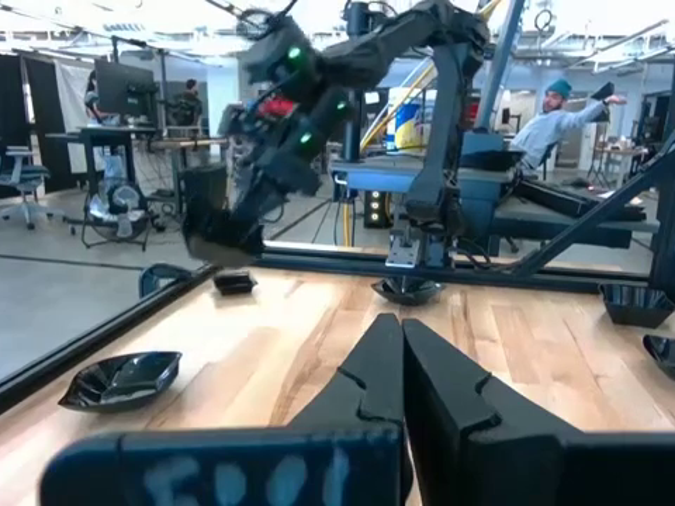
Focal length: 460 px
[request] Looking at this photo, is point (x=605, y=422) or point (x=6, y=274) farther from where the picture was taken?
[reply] point (x=6, y=274)
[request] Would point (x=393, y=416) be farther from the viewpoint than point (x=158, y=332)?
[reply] No.
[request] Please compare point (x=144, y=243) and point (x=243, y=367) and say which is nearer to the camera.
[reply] point (x=243, y=367)
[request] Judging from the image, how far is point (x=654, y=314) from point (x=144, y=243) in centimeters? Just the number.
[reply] 317.5
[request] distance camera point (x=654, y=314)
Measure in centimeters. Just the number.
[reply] 42.6
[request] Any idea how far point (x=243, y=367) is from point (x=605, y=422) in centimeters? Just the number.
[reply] 27.9
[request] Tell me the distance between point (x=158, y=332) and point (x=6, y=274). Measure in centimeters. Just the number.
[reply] 291.6
